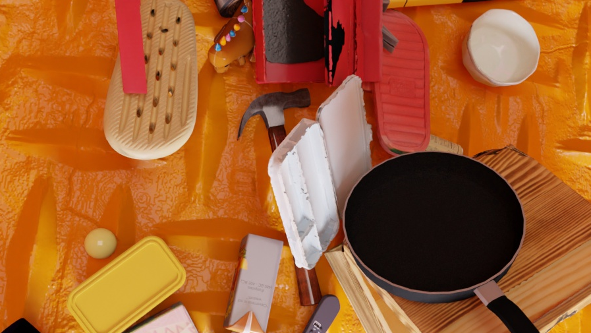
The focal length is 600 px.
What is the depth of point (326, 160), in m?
0.753
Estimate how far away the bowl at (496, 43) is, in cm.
91.8
